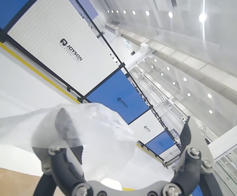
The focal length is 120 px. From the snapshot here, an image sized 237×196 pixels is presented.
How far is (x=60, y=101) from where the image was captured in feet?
6.630

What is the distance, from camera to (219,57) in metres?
7.312

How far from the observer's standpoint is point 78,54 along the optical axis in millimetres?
2132

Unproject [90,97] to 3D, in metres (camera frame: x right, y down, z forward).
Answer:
(-0.597, 0.000, 2.632)

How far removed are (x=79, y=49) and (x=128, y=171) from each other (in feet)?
8.067

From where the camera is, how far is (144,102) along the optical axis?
3.163m

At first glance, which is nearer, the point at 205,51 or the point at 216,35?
the point at 216,35

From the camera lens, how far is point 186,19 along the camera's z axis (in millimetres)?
7874

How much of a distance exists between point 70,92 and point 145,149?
3.546 metres

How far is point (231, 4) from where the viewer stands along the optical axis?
5.293m

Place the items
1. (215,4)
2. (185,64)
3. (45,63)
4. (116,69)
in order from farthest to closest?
(185,64) > (215,4) > (116,69) > (45,63)

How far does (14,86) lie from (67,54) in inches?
37.18

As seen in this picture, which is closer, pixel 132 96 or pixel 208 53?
pixel 132 96

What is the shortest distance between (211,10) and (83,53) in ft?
26.540

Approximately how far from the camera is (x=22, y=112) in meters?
1.306

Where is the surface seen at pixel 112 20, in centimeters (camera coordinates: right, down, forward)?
(-61.6, -746.3, 1247.3)

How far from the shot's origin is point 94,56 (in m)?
2.220
